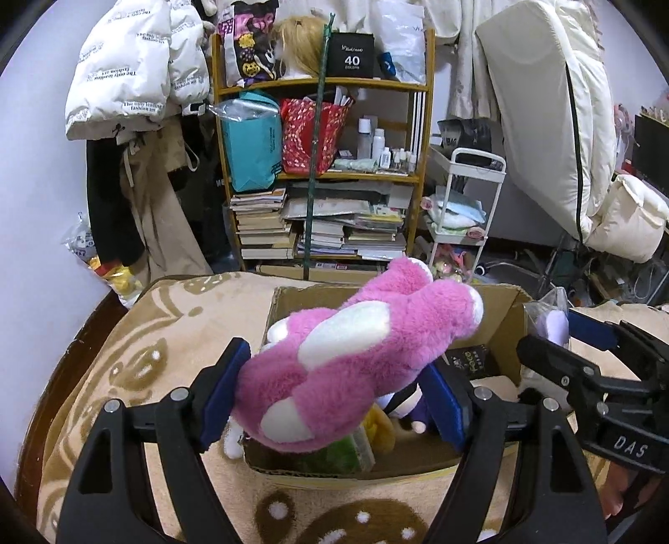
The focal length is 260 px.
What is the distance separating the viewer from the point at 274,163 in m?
0.77

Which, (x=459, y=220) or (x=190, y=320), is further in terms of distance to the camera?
(x=459, y=220)

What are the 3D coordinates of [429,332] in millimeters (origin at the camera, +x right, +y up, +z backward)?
(36, -22, -88)

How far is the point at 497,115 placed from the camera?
27.74 inches

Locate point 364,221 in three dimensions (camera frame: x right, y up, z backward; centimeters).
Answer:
(12.1, 18.9, -92.9)

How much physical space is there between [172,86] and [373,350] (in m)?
0.83

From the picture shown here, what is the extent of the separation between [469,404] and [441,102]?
1.17 metres

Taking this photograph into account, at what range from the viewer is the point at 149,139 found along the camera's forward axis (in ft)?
1.95

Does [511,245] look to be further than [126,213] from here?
Yes

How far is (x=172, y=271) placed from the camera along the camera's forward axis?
0.90m

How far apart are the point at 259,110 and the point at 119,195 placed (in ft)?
1.73

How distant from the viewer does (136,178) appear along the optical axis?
0.62m

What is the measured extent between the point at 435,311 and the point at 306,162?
0.79m

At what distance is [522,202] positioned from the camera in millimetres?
1047

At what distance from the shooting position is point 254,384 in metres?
0.09

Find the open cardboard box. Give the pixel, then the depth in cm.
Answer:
(507, 309), 23.0 cm

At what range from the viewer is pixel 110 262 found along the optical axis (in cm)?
67.1

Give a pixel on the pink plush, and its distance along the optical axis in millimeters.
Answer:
(356, 359), 86 millimeters

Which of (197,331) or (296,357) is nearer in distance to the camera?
(296,357)
